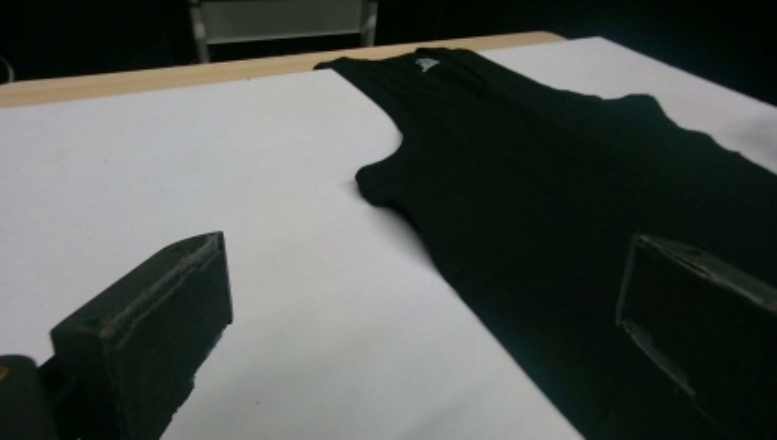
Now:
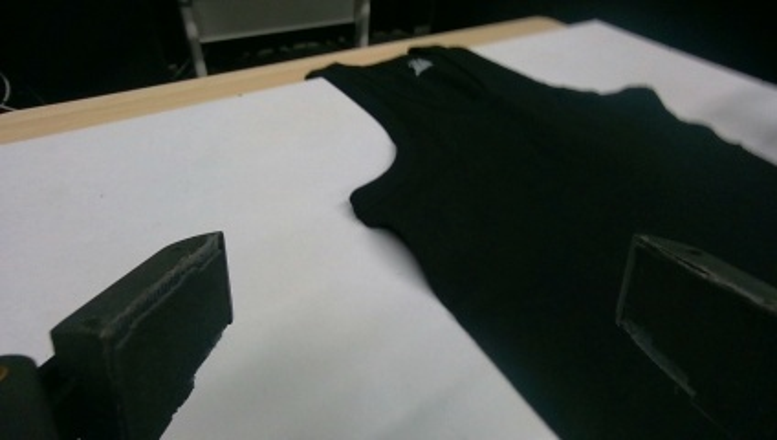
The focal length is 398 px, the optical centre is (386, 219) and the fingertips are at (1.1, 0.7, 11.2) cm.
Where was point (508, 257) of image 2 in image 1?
[512, 240]
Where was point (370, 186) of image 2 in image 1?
[377, 167]
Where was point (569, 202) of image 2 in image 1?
[571, 194]
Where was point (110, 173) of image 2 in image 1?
[115, 140]
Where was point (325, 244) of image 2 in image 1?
[329, 219]
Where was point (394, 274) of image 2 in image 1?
[398, 250]
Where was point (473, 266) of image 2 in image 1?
[478, 247]
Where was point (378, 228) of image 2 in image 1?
[383, 207]
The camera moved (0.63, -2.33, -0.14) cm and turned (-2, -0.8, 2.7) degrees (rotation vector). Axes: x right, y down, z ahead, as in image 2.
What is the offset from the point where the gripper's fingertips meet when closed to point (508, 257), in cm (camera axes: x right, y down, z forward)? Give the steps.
In image 1: (512, 240)
Lens distortion: small
Corrected for the turn = (512, 240) rotated by (2, 0.8, -2.7) degrees = (519, 220)
Shift in y = 220 − 257 = -37 px
Pixels from centre = 220 − 219 = 1 px
Depth = (focal length × move down − pixels from centre × move ahead) ÷ shift = (398 × (-2.33) − 1 × (-0.14)) ÷ (-37) = (-927.34 − (-0.14)) ÷ (-37) = -927.2 ÷ (-37) = 25.1 cm
Right of the camera = (x − centre x) × depth ÷ focal length = (508 − 386) × 25.1 ÷ 398 = 7.7 cm
Down from the camera = (y − centre y) × depth ÷ focal length = (257 − 219) × 25.1 ÷ 398 = 2.4 cm
From the fingertips = (right, down, depth) − fingertips = (7.7, 2.4, 25.1) − (1.1, 0.7, 11.2) = (6.6, 1.7, 13.9) cm
If I closed now, would that point be between the fingertips? no
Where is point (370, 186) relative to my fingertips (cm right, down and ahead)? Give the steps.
In image 1: (377, 167)
Lens distortion: small
Corrected for the turn = (377, 167) rotated by (2, 0.8, -2.7) degrees = (380, 153)
Shift in y = 153 − 186 = -33 px
Pixels from centre = 153 − 219 = -66 px
Depth = (focal length × move down − pixels from centre × move ahead) ÷ shift = (398 × (-2.33) − (-66) × (-0.14)) ÷ (-33) = (-927.34 − 9.24) ÷ (-33) = -936.58 ÷ (-33) = 28.4 cm
Right of the camera = (x − centre x) × depth ÷ focal length = (370 − 386) × 28.4 ÷ 398 = -1.1 cm
Down from the camera = (y − centre y) × depth ÷ focal length = (186 − 219) × 28.4 ÷ 398 = -2.4 cm
From the fingertips = (right, down, depth) − fingertips = (-1.1, -2.4, 28.4) − (1.1, 0.7, 11.2) = (-2.2, -3.1, 17.2) cm
If I closed now, would that point be between the fingertips? no
